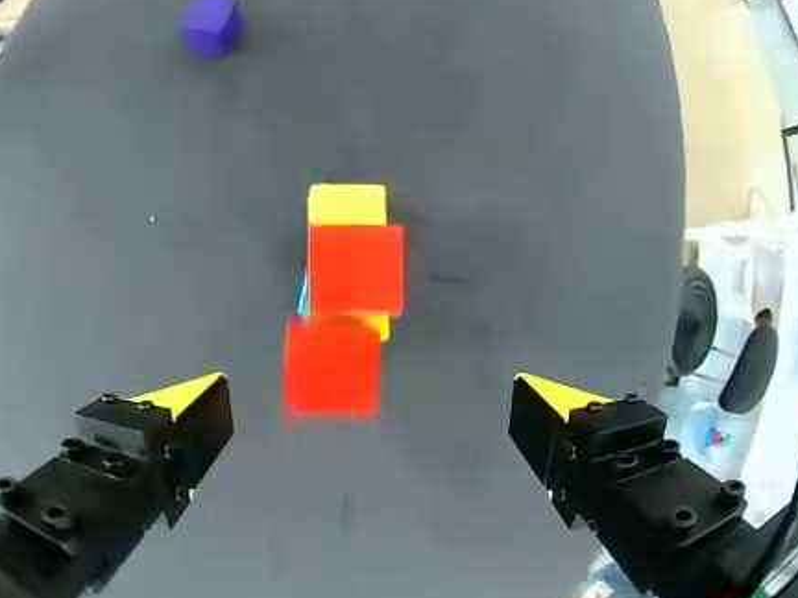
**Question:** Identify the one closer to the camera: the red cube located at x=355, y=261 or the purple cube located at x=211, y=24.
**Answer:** the red cube

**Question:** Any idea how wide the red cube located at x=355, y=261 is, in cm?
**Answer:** roughly 2.9 centimeters

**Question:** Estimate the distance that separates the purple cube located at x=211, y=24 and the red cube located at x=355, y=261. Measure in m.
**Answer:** roughly 0.195 meters

